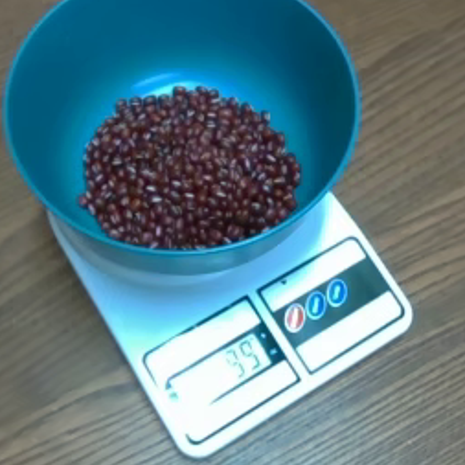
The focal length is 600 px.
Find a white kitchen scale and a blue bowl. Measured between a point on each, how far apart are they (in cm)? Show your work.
White kitchen scale: pixel (238, 337), depth ≈ 32.7 cm
Blue bowl: pixel (135, 37), depth ≈ 33.3 cm
Gap across the image ≈ 17.7 cm
Depth gap = 33.3 − 32.7 = 0.6 cm
Total distance = √(gap across the image² + depth gap²) = √(17.7² + 0.6²) = 17.7 cm
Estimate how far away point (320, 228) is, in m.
0.35
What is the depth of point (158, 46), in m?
0.34
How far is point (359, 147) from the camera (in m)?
0.40
